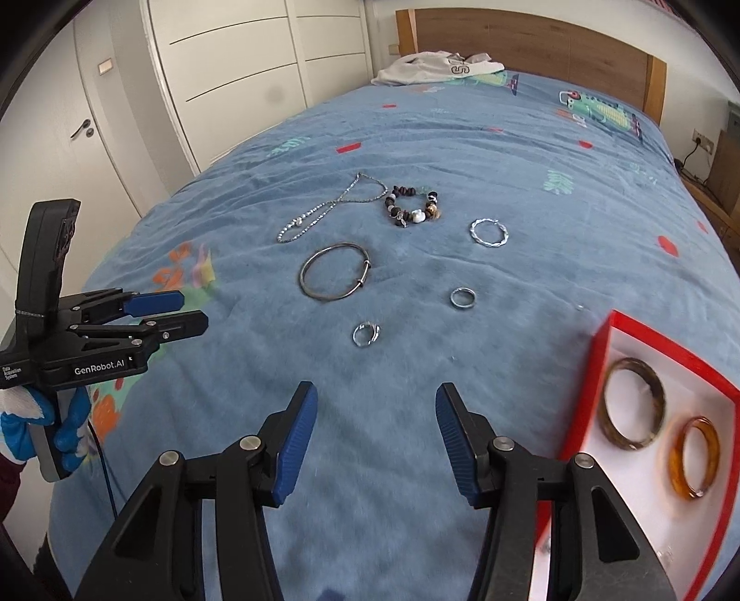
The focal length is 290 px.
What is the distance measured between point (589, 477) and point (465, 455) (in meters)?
0.040

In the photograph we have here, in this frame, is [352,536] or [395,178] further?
[395,178]

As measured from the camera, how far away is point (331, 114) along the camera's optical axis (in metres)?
0.673

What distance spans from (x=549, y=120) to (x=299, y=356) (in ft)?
2.850

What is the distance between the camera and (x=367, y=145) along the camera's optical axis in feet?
1.428

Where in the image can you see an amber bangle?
(694, 457)

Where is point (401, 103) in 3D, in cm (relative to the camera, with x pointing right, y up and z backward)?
(7.5, 64.0, -68.6)

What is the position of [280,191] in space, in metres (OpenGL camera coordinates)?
(-0.140, 0.180, -0.370)

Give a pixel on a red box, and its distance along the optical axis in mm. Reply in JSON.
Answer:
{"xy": [596, 383], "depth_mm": 136}

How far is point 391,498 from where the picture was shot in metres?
0.144

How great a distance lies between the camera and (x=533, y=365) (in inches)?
6.89

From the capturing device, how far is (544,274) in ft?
0.734

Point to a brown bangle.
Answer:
(636,402)

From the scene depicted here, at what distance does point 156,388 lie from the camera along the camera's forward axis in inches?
8.35

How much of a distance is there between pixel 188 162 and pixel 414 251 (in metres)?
1.126

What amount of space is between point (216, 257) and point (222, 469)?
0.313m

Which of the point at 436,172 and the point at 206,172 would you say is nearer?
the point at 436,172

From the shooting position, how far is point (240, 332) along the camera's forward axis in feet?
0.777

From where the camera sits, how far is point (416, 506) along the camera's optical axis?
5.45 inches

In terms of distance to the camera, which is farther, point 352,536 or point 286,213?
point 286,213
